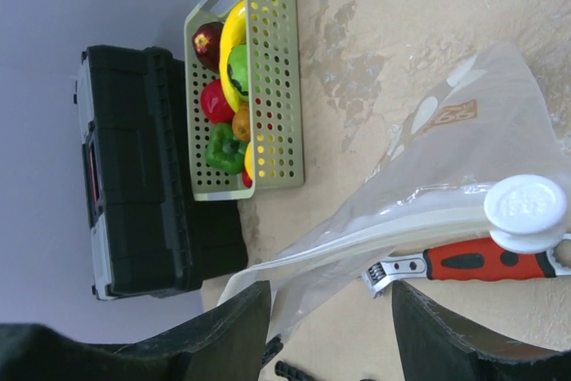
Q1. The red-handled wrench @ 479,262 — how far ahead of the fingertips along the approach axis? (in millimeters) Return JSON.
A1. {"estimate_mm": 98}

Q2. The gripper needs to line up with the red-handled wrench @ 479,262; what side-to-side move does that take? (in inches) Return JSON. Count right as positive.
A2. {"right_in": 4.9}

